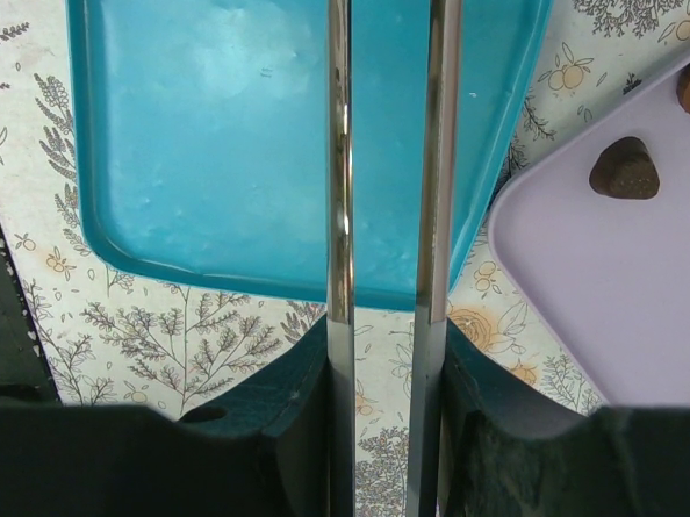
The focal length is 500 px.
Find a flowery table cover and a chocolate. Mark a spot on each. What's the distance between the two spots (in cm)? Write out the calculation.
Flowery table cover: at (153, 343), depth ≈ 28.1 cm
Chocolate: at (622, 174), depth ≈ 23.5 cm
Difference in the image plane ≈ 25.6 cm
Depth difference = 28.1 - 23.5 = 4.6 cm
Straight-line distance = sqrt(difference in the image plane^2 + depth difference^2) = sqrt(25.6^2 + 4.6^2) = 26.0 cm
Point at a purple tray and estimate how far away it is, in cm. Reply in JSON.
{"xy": [673, 309], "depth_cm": 29.8}
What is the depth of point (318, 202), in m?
0.245
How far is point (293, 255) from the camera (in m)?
0.258
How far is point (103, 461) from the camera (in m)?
0.032
